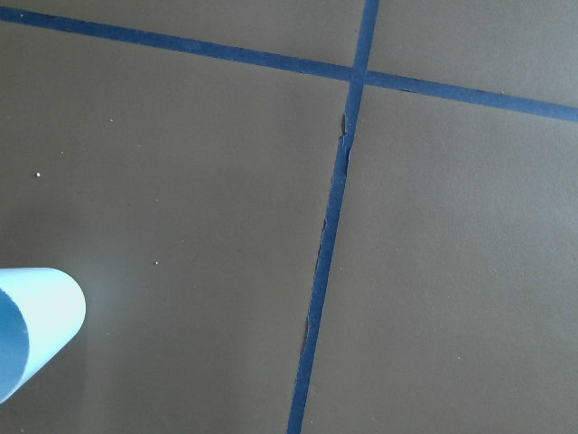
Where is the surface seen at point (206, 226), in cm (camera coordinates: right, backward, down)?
(-6.0, -30.1, 0.8)

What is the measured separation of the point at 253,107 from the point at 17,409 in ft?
0.920

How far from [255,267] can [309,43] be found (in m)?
0.164

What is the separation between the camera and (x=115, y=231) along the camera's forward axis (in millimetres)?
301

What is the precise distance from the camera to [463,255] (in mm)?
302

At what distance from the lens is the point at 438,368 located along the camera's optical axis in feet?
0.999

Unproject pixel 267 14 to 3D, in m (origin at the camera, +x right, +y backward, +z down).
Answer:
(-0.016, -0.297, -0.143)

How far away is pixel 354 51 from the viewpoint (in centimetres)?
29.8

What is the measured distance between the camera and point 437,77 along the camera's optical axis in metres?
0.298

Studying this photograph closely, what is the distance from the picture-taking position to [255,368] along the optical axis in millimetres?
304

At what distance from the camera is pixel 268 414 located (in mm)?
305

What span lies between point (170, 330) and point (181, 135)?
14.1 centimetres

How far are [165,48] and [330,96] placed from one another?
0.122 metres

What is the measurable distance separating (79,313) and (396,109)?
0.264m

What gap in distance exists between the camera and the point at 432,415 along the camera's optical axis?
0.305 meters

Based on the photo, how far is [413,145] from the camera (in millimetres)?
300

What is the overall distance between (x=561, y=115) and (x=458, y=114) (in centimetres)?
7.4

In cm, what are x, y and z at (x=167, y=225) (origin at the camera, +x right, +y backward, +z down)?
(-8.8, -30.1, 0.7)
